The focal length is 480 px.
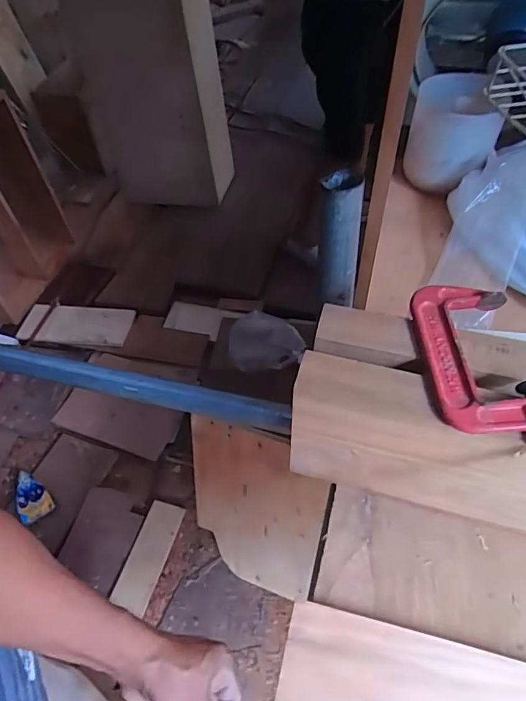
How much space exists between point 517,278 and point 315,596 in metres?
0.53

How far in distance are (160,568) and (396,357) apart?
99.3 cm

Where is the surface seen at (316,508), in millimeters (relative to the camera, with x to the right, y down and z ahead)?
(105, 313, 947)

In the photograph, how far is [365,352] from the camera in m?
0.47

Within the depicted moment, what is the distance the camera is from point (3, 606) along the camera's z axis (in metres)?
0.35

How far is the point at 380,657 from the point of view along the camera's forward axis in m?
0.46

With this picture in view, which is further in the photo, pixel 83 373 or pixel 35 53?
pixel 35 53

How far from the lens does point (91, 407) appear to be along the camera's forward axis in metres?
1.47

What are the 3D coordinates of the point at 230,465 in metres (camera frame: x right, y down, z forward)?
(-0.070, 0.245, 1.017)

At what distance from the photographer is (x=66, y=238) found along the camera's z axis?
74.38 inches

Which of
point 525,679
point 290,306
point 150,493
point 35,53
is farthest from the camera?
point 35,53

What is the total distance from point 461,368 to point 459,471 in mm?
113

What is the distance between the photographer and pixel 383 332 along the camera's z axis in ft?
1.58

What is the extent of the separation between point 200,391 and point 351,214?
39.2cm

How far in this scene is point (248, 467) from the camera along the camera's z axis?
39.11 inches

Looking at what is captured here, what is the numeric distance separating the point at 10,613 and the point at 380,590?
359 mm

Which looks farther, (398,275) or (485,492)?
(398,275)

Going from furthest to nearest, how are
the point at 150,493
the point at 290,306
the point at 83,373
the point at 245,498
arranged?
the point at 290,306, the point at 150,493, the point at 245,498, the point at 83,373

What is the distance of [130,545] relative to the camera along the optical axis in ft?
4.02

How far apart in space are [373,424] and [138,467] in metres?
1.11

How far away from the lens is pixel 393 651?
466mm

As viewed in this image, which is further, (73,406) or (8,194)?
(8,194)

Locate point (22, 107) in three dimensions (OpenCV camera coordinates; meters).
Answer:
(-1.052, -1.063, 2.090)
